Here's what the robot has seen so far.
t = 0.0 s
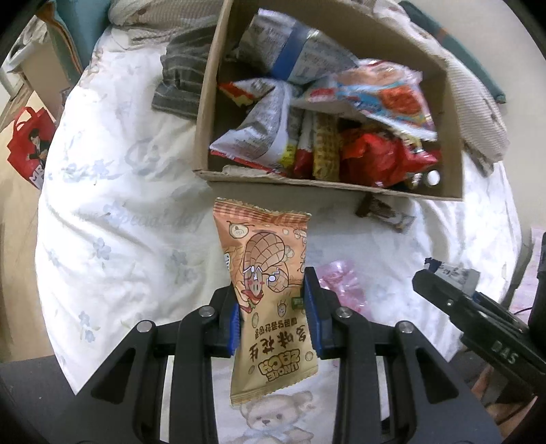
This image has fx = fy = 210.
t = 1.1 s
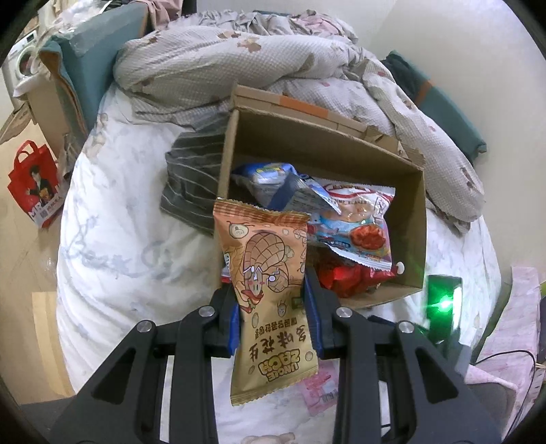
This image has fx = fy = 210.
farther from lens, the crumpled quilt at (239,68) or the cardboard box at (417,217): the crumpled quilt
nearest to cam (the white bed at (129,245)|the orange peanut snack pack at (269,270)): the orange peanut snack pack
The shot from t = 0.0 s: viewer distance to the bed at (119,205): 15.7 cm
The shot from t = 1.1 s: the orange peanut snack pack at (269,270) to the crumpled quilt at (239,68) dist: 35.9 cm
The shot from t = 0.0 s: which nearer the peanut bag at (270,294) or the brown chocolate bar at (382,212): the peanut bag
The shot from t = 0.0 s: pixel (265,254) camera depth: 10.0 cm
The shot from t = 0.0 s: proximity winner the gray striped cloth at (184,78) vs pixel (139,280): pixel (139,280)
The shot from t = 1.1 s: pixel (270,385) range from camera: 8.5 cm
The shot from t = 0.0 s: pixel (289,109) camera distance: 15.6 cm
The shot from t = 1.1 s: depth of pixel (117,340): 16.5 cm
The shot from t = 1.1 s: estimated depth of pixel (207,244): 26.1 cm
